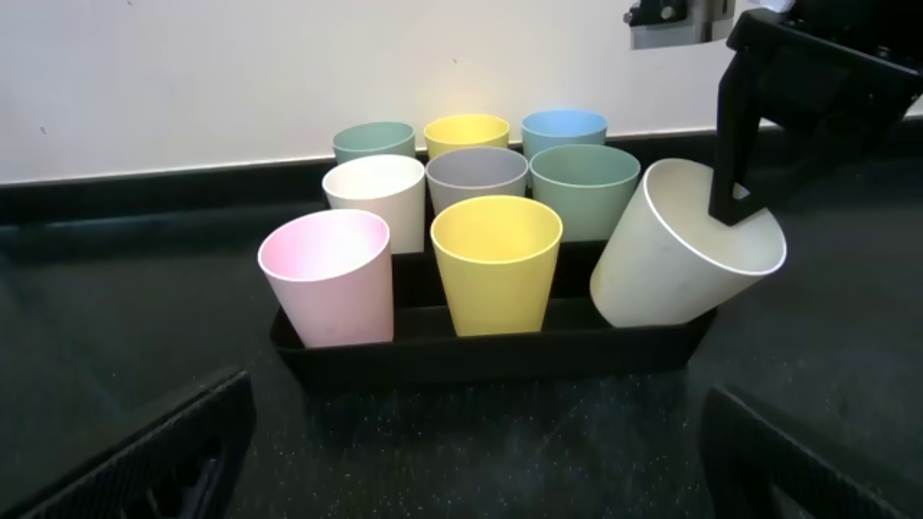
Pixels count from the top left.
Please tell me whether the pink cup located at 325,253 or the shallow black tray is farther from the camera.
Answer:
the pink cup
